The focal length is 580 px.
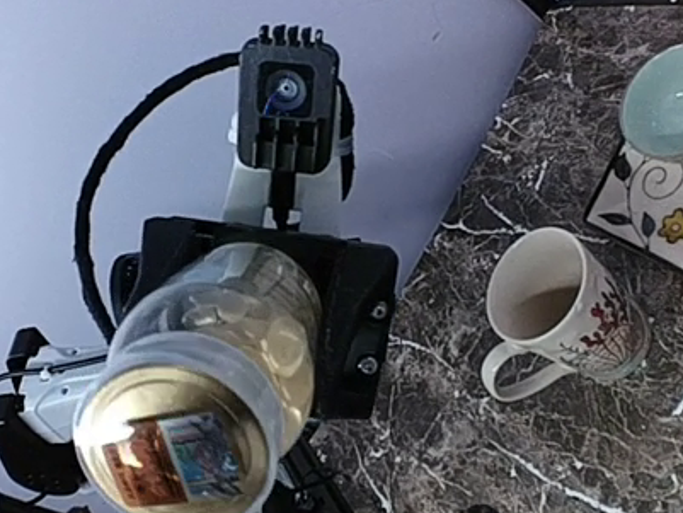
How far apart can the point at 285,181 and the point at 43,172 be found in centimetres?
49.1

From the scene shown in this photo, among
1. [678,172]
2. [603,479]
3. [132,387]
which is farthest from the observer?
[678,172]

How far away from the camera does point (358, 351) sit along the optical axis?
8.36 inches

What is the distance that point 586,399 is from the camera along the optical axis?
0.488 metres

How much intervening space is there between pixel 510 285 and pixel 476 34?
467 millimetres

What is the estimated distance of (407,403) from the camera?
0.675 metres

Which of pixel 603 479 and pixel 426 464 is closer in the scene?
pixel 603 479

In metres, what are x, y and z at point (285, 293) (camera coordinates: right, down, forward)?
(-0.015, 0.010, 0.151)

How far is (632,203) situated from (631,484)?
0.258 m

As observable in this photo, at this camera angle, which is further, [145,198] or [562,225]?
[145,198]

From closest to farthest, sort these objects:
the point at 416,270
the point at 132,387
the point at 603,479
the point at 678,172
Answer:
the point at 132,387, the point at 603,479, the point at 678,172, the point at 416,270

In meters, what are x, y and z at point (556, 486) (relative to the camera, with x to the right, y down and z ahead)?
(0.194, 0.203, 0.471)

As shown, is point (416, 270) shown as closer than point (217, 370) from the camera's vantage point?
No

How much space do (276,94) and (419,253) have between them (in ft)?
2.138

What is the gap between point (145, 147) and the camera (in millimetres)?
642

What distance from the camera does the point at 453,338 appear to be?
2.167ft

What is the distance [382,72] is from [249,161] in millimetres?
565

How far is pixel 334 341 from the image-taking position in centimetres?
16.8

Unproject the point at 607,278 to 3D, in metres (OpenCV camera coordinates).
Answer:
(0.202, 0.017, 0.412)

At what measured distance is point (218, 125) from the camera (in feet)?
2.203

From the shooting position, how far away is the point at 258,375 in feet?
0.367

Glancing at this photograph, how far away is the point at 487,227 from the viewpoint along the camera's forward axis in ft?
2.271

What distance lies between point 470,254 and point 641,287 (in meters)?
0.241
